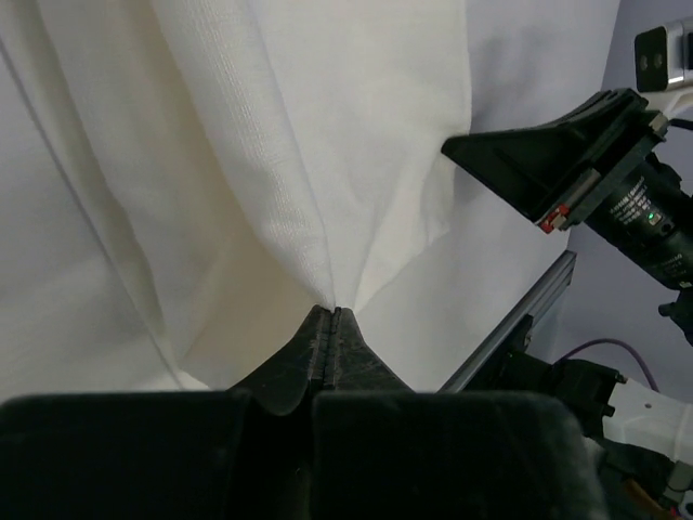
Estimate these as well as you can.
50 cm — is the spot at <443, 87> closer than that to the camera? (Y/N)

Y

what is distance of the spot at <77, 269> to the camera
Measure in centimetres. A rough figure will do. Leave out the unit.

15

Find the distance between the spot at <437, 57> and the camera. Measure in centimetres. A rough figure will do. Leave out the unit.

27

